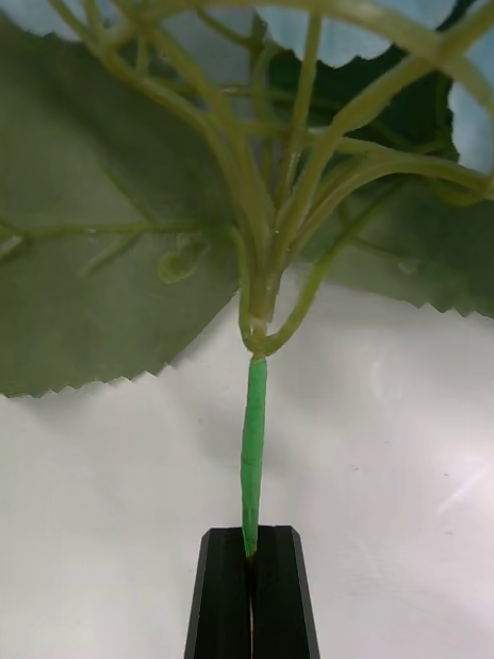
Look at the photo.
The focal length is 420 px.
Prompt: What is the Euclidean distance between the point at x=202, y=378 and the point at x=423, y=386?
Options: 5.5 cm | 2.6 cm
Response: 5.5 cm

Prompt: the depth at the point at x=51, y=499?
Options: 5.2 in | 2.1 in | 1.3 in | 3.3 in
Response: 5.2 in

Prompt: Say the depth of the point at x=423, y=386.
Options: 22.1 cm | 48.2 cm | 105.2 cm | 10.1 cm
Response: 10.1 cm

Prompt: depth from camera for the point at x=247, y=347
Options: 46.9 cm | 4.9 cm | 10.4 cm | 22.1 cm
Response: 10.4 cm

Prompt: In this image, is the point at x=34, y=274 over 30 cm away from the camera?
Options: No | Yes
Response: No

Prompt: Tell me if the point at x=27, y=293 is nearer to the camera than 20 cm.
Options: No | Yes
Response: Yes

